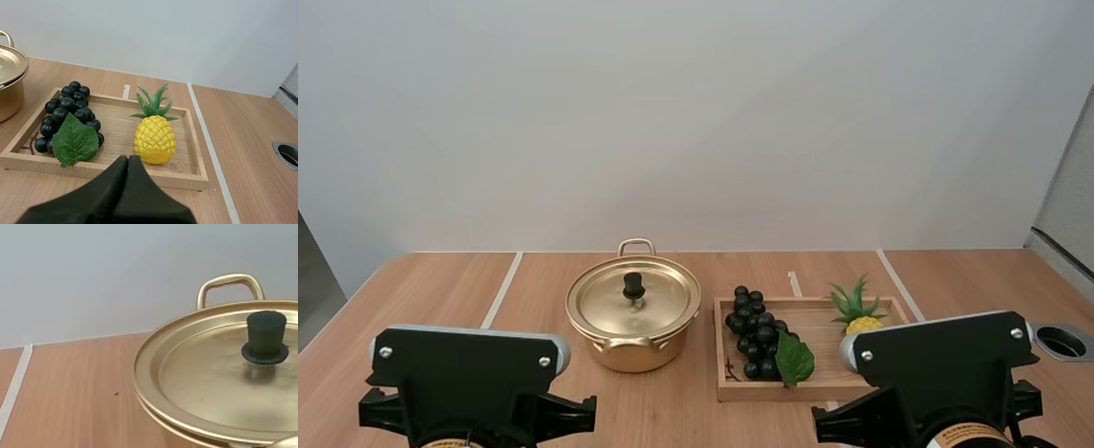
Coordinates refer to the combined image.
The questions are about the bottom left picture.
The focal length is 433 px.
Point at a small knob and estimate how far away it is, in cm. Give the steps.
Location: (266, 334)
Edge pixels: (265, 311), (265, 365)
Span in pixels = 365 - 311 = 54 px
Real span ~ 3.3 cm
Depth = focal length * real span / span in pixels = 433 * 3.3 / 54 = 26.5 cm
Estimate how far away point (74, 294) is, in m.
0.472
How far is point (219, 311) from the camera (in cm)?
33.7
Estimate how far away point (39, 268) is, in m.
0.457
